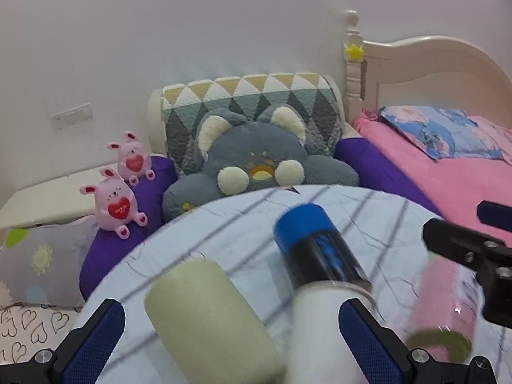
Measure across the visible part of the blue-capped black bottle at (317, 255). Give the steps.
Actual size ≈ 6.0 cm
Endpoints: (288, 274), (344, 240)
Apparent size = √((344 - 288)² + (274 - 240)²) = 66 px
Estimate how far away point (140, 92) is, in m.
0.95
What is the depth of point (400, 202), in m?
0.33
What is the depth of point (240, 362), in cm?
14.7
